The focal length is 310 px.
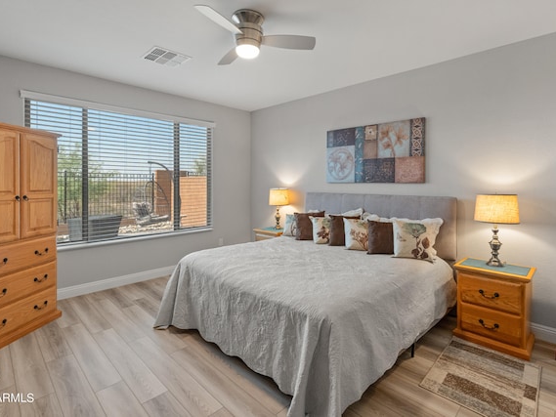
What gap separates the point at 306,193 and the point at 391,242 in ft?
5.93

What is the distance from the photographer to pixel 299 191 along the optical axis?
4.70 meters

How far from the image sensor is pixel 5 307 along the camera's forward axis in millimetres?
2545

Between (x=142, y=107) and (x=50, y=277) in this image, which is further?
(x=142, y=107)

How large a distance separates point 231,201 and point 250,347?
3.35m

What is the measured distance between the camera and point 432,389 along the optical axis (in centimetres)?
205

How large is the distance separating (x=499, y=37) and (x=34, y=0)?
371cm

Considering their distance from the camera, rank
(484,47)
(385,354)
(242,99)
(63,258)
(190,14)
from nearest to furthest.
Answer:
1. (385,354)
2. (190,14)
3. (484,47)
4. (63,258)
5. (242,99)

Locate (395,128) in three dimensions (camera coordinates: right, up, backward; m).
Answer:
(1.35, 0.93, -3.55)

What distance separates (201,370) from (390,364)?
1.33 meters

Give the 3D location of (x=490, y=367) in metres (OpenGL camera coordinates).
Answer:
(1.58, -1.19, -2.30)

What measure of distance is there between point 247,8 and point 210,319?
7.95 ft

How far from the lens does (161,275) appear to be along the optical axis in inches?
175

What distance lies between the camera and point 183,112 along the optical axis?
4532 mm

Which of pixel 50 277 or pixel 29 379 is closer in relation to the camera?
pixel 29 379

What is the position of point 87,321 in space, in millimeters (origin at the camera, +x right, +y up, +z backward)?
(-1860, -1106, -2981)

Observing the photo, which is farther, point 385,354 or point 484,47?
point 484,47

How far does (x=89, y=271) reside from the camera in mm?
3750

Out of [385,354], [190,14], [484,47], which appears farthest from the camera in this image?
[484,47]

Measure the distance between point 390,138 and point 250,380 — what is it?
2.91 m

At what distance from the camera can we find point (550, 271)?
2684 mm

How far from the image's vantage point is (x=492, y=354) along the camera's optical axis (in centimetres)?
246

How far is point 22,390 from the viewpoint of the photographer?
2.01 metres
